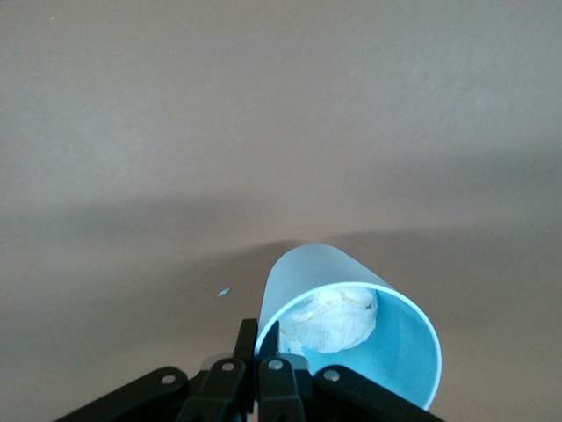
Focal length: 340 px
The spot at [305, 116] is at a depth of 9.0 in.
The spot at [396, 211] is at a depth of 9.3 in.
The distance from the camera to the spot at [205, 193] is 9.4 in.
